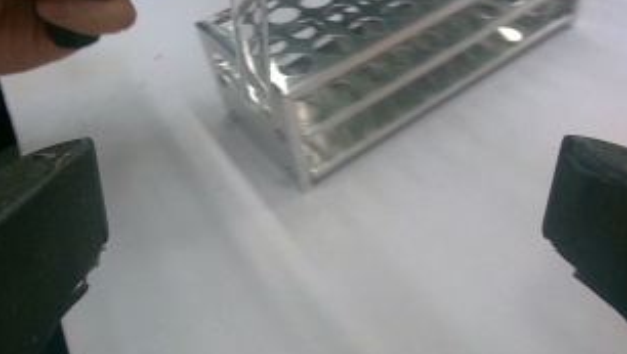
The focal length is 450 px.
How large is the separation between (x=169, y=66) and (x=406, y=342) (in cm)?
29.4

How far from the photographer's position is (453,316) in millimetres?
201

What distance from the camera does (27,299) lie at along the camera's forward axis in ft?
0.21

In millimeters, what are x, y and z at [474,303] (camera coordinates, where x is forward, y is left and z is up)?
(204, -71, -56)

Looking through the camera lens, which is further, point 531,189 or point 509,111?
point 509,111

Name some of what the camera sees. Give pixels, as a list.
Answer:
- held tube (248, 3)
- metal rack (412, 33)

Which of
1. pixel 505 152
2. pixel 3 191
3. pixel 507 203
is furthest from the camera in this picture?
pixel 505 152

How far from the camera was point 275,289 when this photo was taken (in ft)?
0.73

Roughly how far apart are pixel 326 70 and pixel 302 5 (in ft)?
0.23

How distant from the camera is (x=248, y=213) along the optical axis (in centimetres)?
25.6

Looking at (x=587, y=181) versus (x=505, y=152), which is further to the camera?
(x=505, y=152)

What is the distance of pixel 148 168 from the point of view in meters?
0.29

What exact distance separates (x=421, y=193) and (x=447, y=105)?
3.02 inches

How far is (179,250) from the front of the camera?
0.24 meters

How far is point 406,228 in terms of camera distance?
0.23 m

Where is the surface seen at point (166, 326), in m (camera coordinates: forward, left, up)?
(0.216, 0.071, -0.072)

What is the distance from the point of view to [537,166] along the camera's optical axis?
0.818 ft

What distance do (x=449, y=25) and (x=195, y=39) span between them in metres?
0.23
